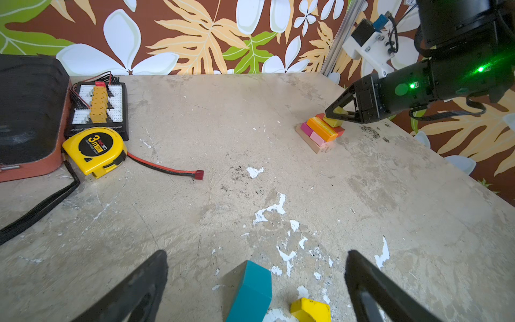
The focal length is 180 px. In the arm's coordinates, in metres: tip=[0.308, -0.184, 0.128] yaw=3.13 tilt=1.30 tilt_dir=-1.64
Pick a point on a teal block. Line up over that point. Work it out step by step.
Teal block: pixel (253, 299)
Spot straight below the gripper: (228, 309)
Gap right in the picture ≈ 0.020 m
Gap up in the picture ≈ 0.005 m
Picture right, in the arm's axes = (cos(yaw), sin(yaw)) = (cos(3.13), sin(3.13)) = (-1.000, 0.012)
Picture up, in the arm's axes = (-sin(yaw), cos(yaw)) = (-0.012, -1.000)
Move = gap right × picture right + gap up × picture up = 0.020 × (-1.000, 0.012) + 0.005 × (-0.012, -1.000) = (-0.020, -0.005) m
Target = tip + move = (0.308, -0.184) + (-0.020, -0.005) = (0.288, -0.189) m
Distance to move = √((-0.020)² + (-0.005)²) = 0.021 m
Already lined up (within 0.02 m)? 0.021 ≥ 0.02, so no
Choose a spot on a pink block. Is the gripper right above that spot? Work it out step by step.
Pink block: pixel (304, 128)
Spot straight below the gripper: (228, 309)
Gap right in the picture ≈ 0.129 m
Gap up in the picture ≈ 0.287 m
Picture right, in the arm's axes = (cos(yaw), sin(yaw)) = (cos(3.13), sin(3.13)) = (-1.000, 0.012)
Picture up, in the arm's axes = (-sin(yaw), cos(yaw)) = (-0.012, -1.000)
Move = gap right × picture right + gap up × picture up = 0.129 × (-1.000, 0.012) + 0.287 × (-0.012, -1.000) = (-0.132, -0.285) m
Target = tip + move = (0.308, -0.184) + (-0.132, -0.285) = (0.176, -0.469) m
Distance to move = √((-0.132)² + (-0.285)²) = 0.314 m
Lined up (within 0.02 m)? 0.314 ≥ 0.02, so no
